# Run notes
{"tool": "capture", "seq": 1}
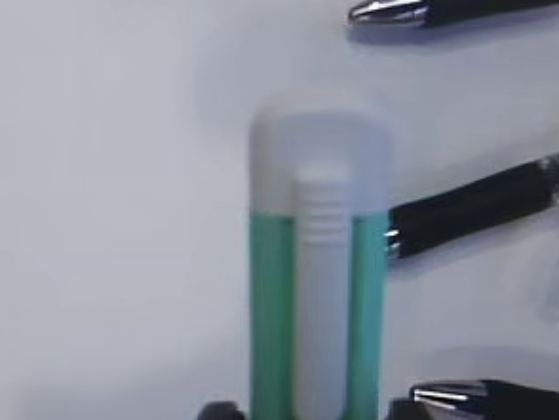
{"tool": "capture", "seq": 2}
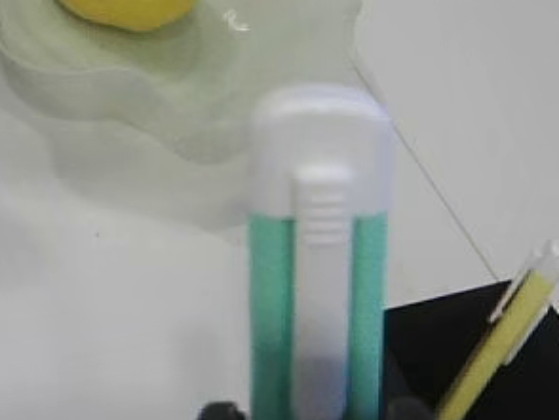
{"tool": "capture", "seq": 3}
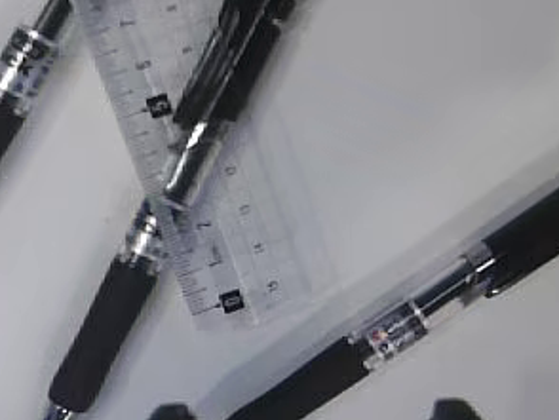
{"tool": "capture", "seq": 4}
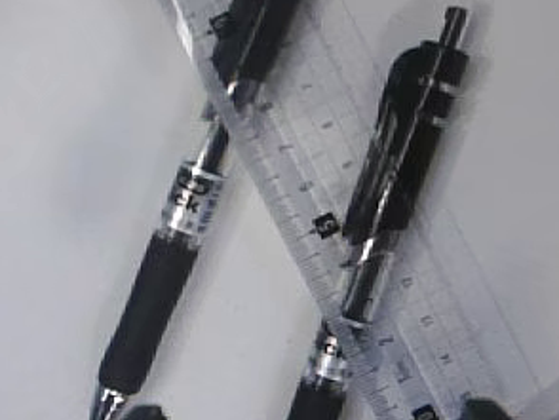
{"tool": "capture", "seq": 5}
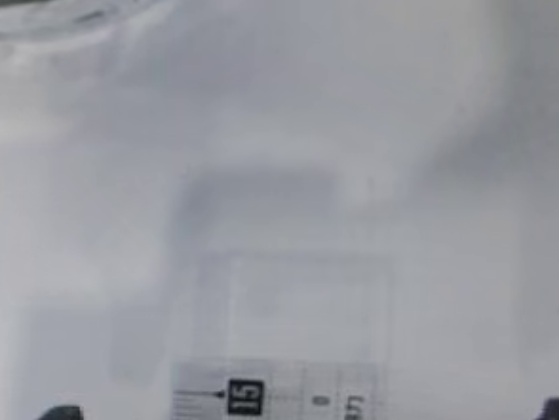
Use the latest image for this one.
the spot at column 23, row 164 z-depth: 14.5 centimetres
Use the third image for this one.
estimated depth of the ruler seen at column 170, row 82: 22.4 centimetres
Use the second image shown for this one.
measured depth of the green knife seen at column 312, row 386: 10.4 centimetres
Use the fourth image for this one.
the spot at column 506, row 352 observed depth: 22.2 centimetres
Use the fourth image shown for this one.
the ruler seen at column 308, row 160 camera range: 21.3 centimetres
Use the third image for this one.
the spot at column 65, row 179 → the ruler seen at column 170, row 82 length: 3.6 centimetres
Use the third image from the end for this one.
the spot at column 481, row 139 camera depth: 23.8 centimetres
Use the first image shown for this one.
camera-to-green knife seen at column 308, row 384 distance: 10.3 centimetres
